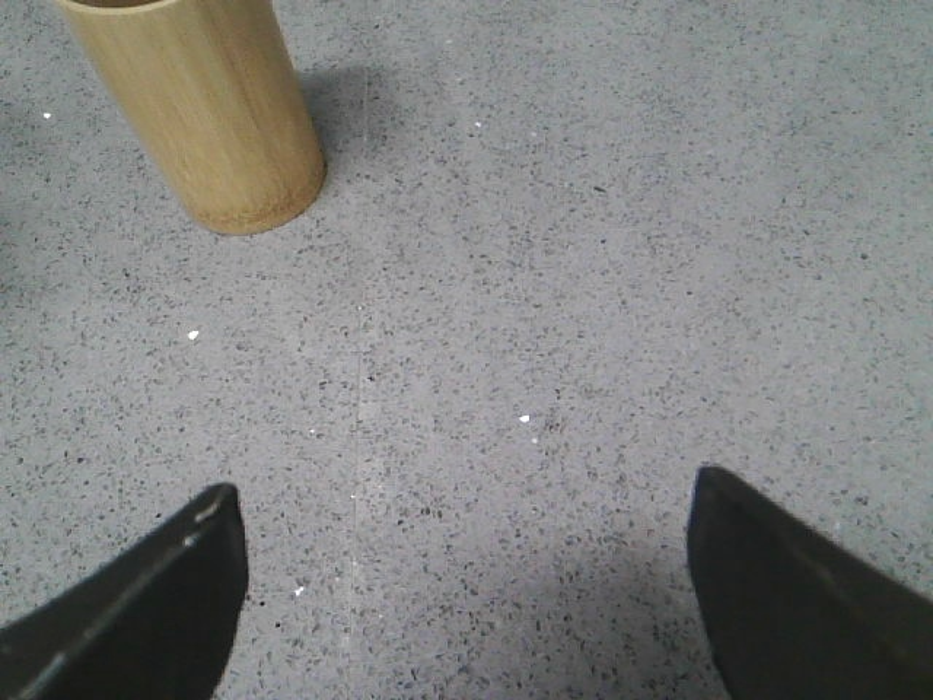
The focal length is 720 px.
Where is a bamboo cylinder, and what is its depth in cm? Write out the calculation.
Location: (198, 73)
Edges: (137, 132), (283, 42)
Size in the image = √((283 - 137)² + (132 - 42)²) = 172 px
Actual size ≈ 7.3 cm
Depth = focal length × actual size / size in the image = 720 × 7.3 / 172 = 30.6 cm
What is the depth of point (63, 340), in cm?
34.3
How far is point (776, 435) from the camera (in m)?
0.29
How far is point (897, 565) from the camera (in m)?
0.27
